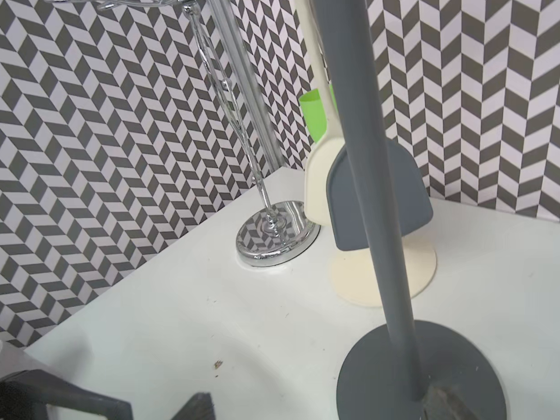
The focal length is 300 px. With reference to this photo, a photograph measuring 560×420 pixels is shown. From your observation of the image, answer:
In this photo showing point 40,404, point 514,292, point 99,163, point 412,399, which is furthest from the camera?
point 99,163

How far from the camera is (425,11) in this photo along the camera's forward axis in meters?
0.364

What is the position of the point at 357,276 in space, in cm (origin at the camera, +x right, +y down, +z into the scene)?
(10.2, 8.1, 38.3)

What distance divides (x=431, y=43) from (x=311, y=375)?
0.390 m

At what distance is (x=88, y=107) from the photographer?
1.730ft

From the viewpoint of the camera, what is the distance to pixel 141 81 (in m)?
0.569

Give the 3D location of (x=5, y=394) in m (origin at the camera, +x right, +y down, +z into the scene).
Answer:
(-0.181, 0.114, 0.202)

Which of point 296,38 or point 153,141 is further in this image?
point 153,141

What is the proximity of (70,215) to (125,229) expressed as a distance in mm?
93

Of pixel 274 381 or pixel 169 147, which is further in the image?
pixel 169 147

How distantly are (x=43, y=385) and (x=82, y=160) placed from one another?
42.5cm

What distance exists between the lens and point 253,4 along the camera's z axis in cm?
57.2

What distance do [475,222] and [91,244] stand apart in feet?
2.106

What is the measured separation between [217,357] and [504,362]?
11.48 inches

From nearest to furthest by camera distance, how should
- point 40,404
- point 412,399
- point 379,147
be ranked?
point 379,147
point 40,404
point 412,399

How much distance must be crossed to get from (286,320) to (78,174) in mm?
434

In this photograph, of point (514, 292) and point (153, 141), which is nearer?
point (514, 292)

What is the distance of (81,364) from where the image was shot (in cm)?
41.2

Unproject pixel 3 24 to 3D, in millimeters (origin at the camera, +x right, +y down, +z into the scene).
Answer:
(-382, -239, 449)

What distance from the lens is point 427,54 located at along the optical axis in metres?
0.386

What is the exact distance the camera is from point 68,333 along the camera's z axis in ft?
1.542

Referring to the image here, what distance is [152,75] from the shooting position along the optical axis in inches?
22.75

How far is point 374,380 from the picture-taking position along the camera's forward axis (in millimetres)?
277
